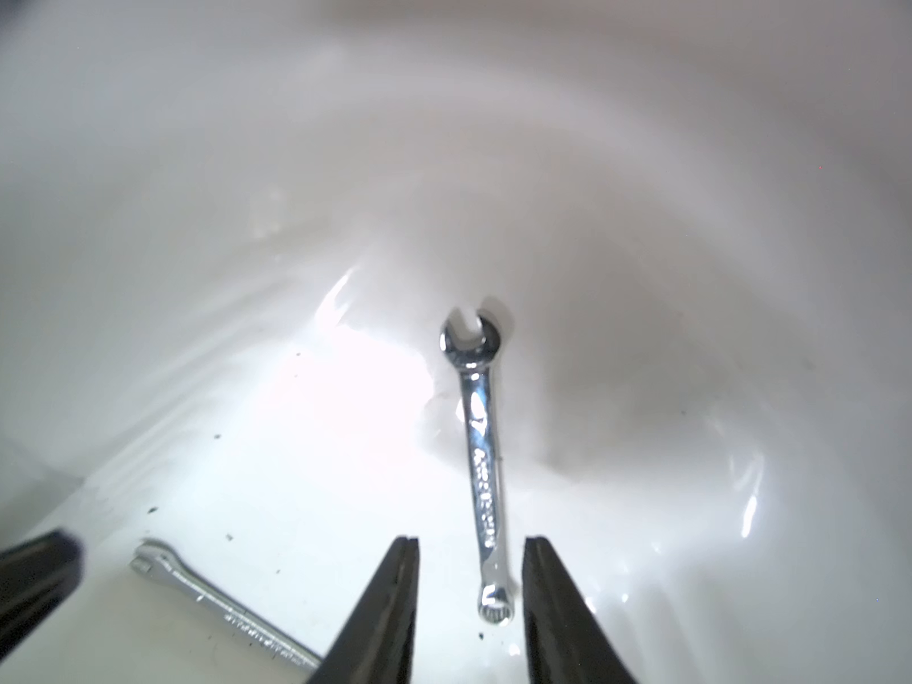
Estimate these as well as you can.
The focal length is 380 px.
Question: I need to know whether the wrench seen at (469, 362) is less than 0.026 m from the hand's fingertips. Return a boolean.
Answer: False

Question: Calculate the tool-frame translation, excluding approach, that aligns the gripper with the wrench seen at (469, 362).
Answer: Right 0.002 m, then up 0.039 m

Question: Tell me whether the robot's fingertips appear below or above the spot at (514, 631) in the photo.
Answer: Above

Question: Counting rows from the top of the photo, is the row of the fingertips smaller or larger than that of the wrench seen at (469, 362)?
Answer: Larger

